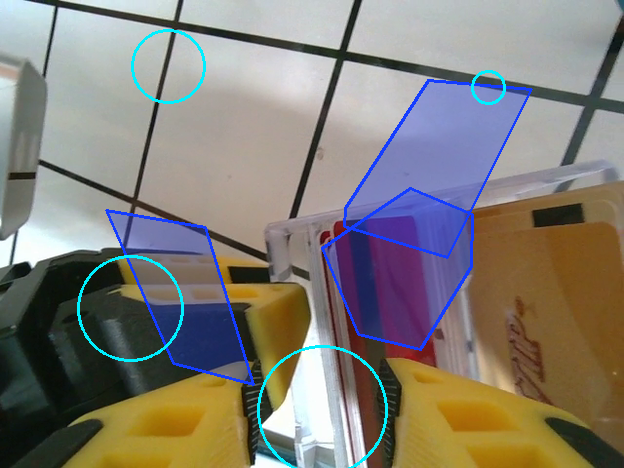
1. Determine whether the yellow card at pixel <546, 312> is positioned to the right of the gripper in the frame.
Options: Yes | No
Yes
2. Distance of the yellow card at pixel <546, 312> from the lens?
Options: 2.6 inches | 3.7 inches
3.7 inches
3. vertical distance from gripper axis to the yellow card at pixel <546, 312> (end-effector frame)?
Up 0.6 inches.
